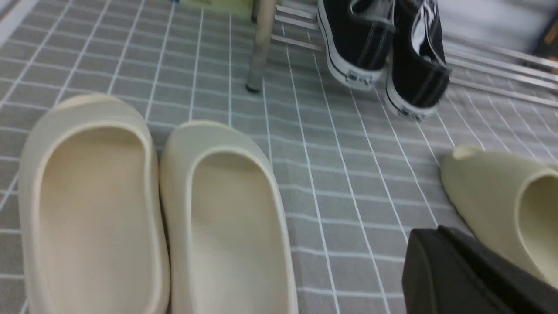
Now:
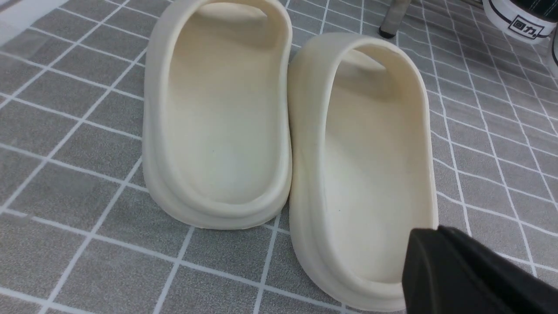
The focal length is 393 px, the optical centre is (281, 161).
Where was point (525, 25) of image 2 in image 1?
[357, 77]
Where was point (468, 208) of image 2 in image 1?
[330, 256]
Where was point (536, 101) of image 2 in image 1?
[388, 126]
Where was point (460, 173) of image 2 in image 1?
[323, 223]
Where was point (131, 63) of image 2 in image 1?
[5, 193]
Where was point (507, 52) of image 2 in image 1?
hidden
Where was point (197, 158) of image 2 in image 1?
[78, 293]
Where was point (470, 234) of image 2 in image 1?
[332, 281]
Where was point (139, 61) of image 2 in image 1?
[13, 189]
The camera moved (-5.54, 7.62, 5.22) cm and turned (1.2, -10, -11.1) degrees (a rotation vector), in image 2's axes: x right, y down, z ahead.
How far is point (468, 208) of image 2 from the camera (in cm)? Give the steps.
In image 1: (330, 256)
Lens distortion: small
With the camera's turn undone = (330, 256) rotated by (-1.2, 10, 11.1) degrees = (381, 283)
Disparity in x = 381 - 468 = -87 px
Pixels from centre = 381 - 281 = 100 px
Depth = (focal length × move right - pixels from centre × move ahead) / disparity = (393 × (-5.54) - 100 × 5.22) / (-87) = (-2177.22 - 522) / (-87) = -2699.22 / (-87) = 31.0 cm
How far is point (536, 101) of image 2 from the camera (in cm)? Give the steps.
In image 1: (388, 126)
Lens distortion: small
With the camera's turn undone = (388, 126) rotated by (-1.2, 10, 11.1) degrees = (470, 162)
Disparity in x = 470 - 536 = -66 px
Pixels from centre = 470 - 281 = 189 px
Depth = (focal length × move right - pixels from centre × move ahead) / disparity = (393 × (-5.54) - 189 × 5.22) / (-66) = (-2177.22 - 986.58) / (-66) = -3163.8 / (-66) = 47.9 cm
